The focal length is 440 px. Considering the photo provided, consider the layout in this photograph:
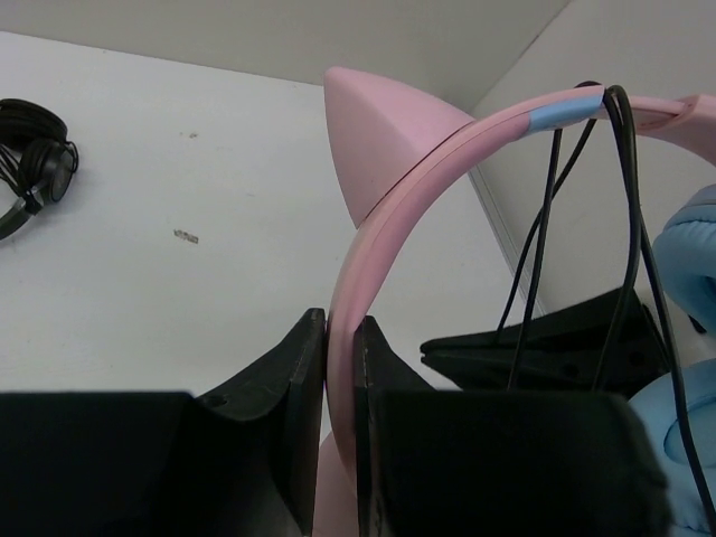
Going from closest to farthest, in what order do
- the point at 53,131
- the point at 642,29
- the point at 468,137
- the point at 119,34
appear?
the point at 468,137, the point at 53,131, the point at 119,34, the point at 642,29

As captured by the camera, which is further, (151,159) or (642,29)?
(642,29)

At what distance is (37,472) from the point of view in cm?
3.0

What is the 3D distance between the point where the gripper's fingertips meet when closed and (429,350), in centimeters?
12.1

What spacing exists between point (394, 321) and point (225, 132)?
0.372m

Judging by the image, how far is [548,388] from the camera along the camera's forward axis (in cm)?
24.0

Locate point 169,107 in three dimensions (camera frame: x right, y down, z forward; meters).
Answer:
(-0.269, -0.235, 0.621)

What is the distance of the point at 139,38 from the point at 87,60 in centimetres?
7.6

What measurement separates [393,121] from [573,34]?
2.736ft

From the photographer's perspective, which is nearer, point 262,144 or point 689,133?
point 689,133

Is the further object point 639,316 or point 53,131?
point 53,131

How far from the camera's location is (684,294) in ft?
0.545

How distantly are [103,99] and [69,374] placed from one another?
369 mm

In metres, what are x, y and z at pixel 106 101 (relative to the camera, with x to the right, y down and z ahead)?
(-0.336, -0.229, 0.581)

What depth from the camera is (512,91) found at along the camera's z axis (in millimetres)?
886

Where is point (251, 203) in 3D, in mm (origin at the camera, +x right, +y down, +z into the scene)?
(-149, -97, 612)

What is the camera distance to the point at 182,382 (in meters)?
0.469

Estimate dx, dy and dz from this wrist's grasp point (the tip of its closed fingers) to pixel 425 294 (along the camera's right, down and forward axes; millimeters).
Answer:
(111, 18, 532)

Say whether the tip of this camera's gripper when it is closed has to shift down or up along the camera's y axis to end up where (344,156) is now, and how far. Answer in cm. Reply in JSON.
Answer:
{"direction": "up", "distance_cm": 5.3}

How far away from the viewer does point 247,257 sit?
1.876 feet

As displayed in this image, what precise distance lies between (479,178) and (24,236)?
0.777 metres

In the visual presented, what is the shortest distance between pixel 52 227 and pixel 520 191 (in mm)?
787

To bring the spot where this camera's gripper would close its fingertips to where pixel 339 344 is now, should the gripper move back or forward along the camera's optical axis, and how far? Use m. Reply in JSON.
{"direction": "back", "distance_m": 0.027}

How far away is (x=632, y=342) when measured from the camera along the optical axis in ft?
0.738

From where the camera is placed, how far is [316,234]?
639mm

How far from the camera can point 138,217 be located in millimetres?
529

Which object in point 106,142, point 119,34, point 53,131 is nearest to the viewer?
point 53,131
